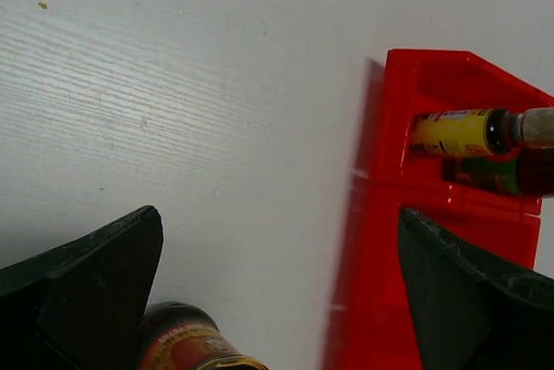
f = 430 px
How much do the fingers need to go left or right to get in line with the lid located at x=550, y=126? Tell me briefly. Something like 17.9 cm right.
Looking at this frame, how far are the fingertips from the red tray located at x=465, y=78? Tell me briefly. About 29.9 cm from the red tray located at x=465, y=78.
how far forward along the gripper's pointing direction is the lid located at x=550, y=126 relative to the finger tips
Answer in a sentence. That'd be 12.3 cm.
